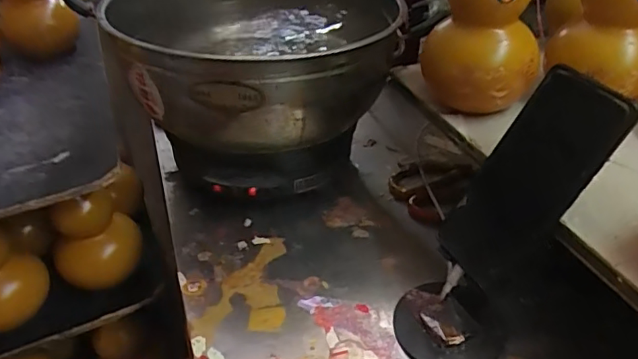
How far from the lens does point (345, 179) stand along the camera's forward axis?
0.619 meters

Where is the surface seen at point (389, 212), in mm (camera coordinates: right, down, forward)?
(77, 36, 587)

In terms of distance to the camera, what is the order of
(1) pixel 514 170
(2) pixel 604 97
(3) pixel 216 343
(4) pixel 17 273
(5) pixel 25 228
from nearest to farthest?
(2) pixel 604 97 < (1) pixel 514 170 < (3) pixel 216 343 < (4) pixel 17 273 < (5) pixel 25 228

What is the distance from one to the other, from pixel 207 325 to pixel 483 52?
0.332 meters

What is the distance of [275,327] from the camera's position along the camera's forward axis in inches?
18.06

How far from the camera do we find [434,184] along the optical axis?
61.2 centimetres

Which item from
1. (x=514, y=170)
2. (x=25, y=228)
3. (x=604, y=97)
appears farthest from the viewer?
(x=25, y=228)

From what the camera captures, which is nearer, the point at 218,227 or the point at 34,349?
the point at 218,227

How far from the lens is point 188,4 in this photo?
1.920ft

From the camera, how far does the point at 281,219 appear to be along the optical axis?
575 mm

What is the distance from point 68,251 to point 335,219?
313 mm

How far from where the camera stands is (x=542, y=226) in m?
0.372

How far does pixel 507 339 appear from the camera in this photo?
0.436 m

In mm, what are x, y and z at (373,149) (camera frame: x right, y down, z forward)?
(72, -40, 706)

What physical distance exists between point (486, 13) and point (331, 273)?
266 millimetres

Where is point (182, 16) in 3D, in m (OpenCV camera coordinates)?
(-0.153, -0.183, 0.607)

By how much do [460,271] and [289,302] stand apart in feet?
0.503

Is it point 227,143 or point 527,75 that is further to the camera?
point 227,143

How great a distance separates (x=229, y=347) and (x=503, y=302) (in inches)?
9.15

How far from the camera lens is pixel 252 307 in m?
0.476

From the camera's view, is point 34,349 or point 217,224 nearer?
point 217,224

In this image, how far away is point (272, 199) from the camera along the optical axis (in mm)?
586

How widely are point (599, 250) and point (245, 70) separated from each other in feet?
0.965
